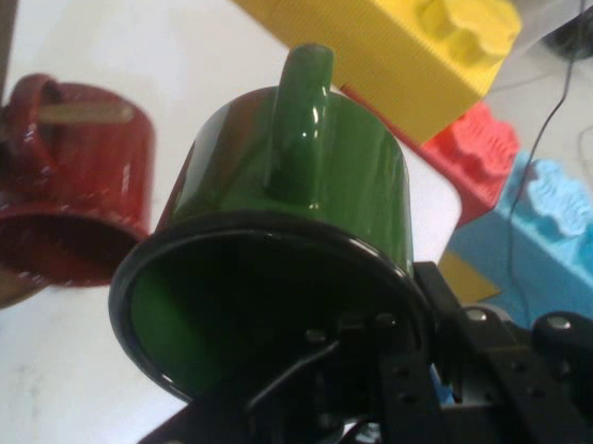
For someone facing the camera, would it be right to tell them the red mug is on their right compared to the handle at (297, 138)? Yes
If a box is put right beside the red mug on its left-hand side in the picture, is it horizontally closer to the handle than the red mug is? No
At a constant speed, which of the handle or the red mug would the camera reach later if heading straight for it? The red mug
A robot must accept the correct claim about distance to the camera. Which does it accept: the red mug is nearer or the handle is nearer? The handle is nearer
